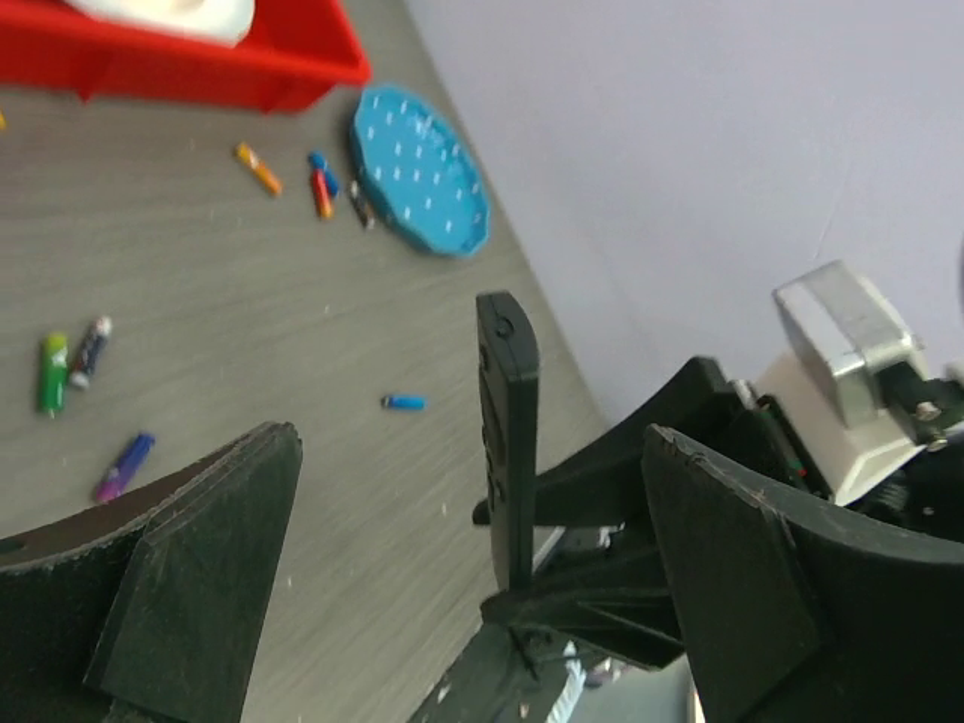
[request] How far must the arm move sideways so the gripper is aligned with the blue battery at <407, 402>? Answer in a sentence.
[reply] Measured left/right from the fingertips, the blue battery at <407, 402> sits 59 millimetres to the left.
[request] Could you tell me how far to the left or right the black remote control at <506, 338> is from the fingers? Answer in a sentence.
[reply] In the left-right direction, the black remote control at <506, 338> is displaced from the claw by 10 millimetres to the right.
[request] How much more forward travel do the fingers need to be level with the black remote control at <506, 338>? Answer in a sentence.
[reply] Only counting the approach direction, the black remote control at <506, 338> is forward of the fingertip plane by 26 millimetres.
